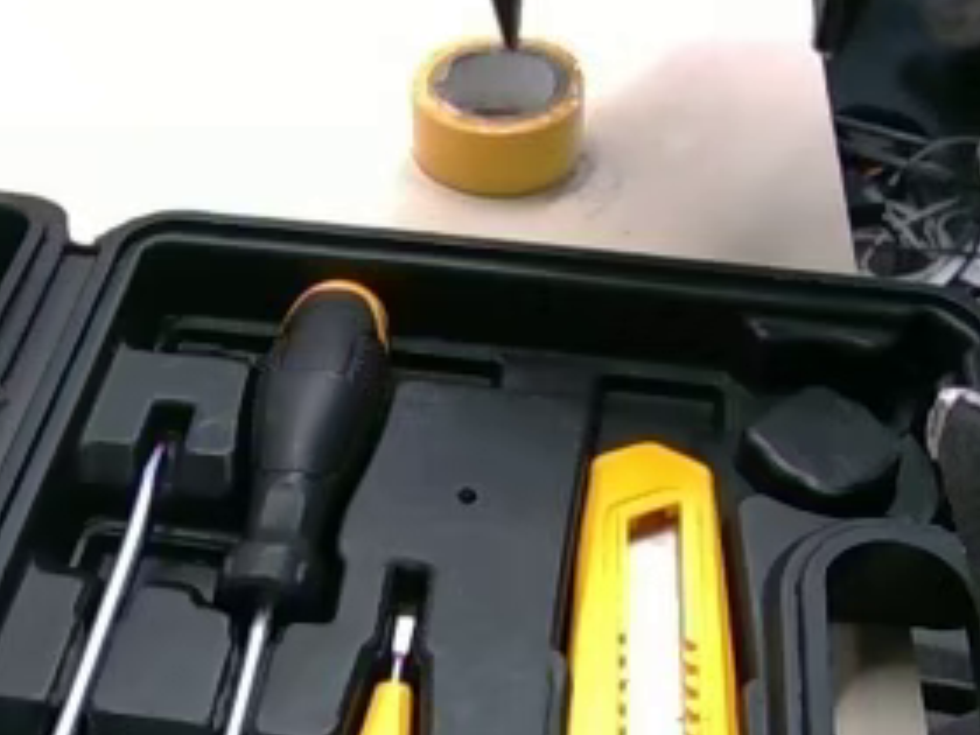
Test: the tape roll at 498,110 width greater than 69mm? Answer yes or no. no
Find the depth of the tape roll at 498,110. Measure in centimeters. roughly 35.8cm
